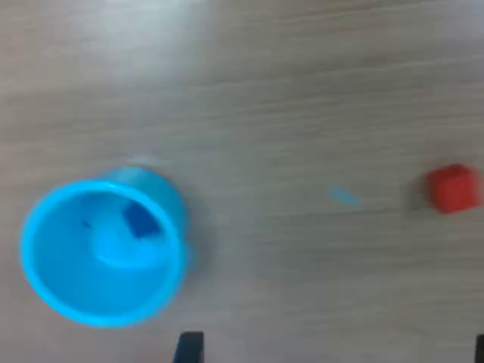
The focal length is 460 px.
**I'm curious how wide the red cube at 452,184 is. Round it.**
4 cm

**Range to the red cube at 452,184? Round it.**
32 cm

